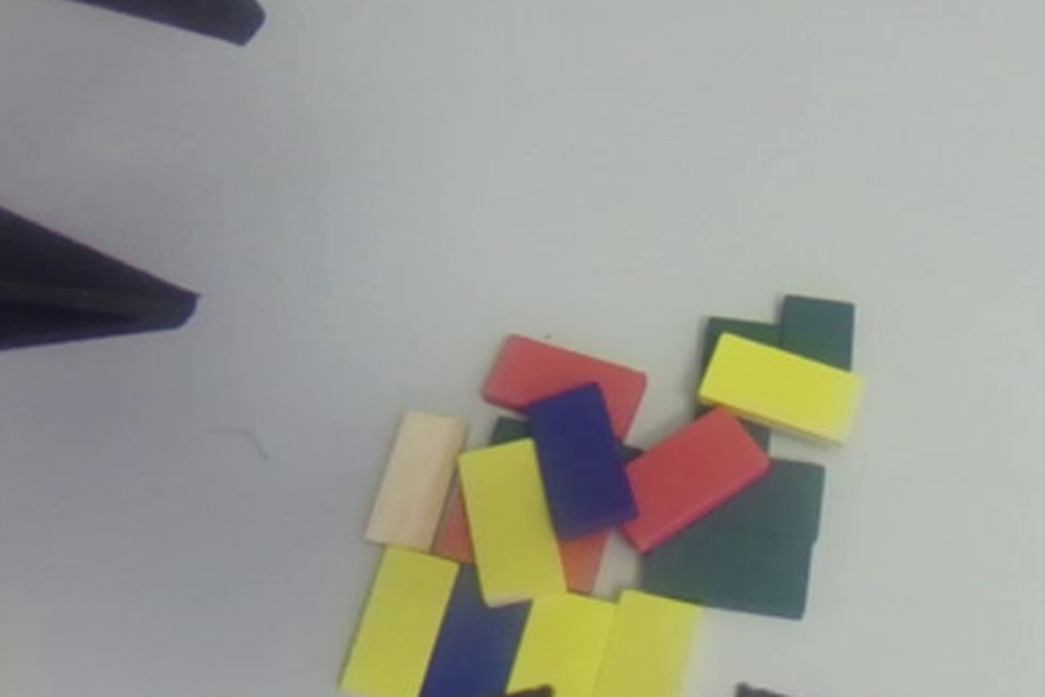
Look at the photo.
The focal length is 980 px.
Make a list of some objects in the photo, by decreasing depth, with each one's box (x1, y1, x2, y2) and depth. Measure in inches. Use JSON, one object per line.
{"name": "dark green block", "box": [778, 295, 855, 370], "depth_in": 11.0}
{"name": "red block", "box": [483, 336, 648, 438], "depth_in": 10.9}
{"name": "yellow block", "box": [699, 336, 861, 443], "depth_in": 10.5}
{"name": "yellow block", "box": [363, 411, 466, 549], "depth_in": 10.3}
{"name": "red block", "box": [622, 408, 769, 552], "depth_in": 10.1}
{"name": "blue block", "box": [526, 385, 637, 539], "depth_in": 9.9}
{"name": "yellow block", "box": [457, 438, 566, 607], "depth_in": 9.7}

